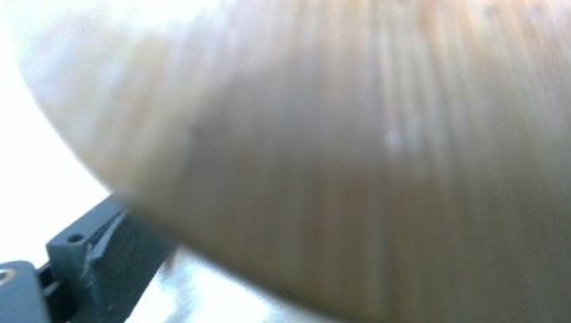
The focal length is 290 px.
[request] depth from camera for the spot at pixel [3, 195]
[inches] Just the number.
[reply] 4
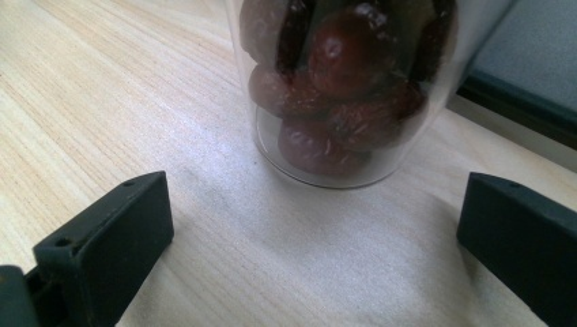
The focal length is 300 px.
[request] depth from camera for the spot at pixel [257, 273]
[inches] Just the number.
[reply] 4
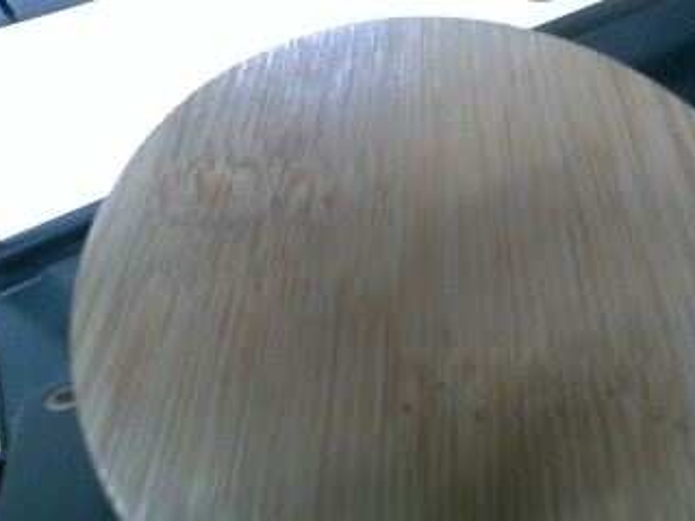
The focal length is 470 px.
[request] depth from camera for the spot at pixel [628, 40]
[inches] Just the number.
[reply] 7
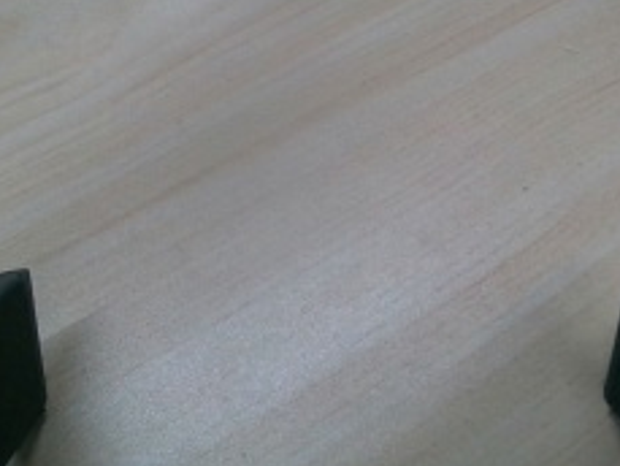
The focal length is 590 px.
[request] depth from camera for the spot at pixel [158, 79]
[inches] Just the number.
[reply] 5
